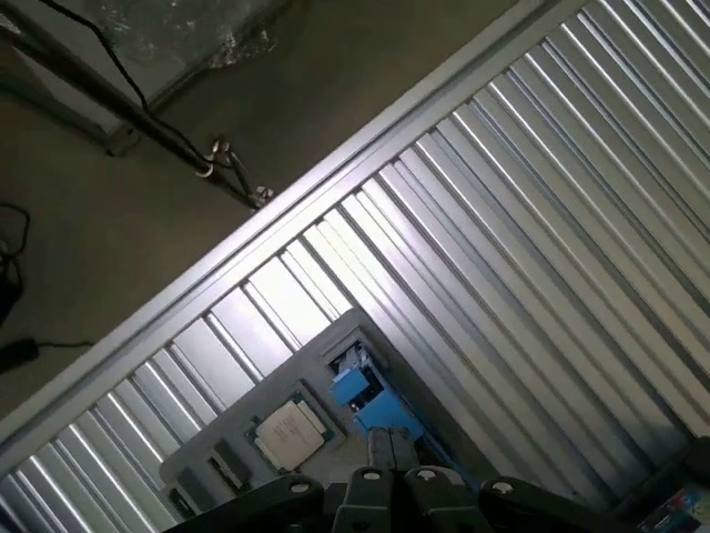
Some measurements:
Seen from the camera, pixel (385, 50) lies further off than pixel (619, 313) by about 85cm.
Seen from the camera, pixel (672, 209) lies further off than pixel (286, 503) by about 26cm.
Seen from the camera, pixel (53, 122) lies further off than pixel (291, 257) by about 85cm.
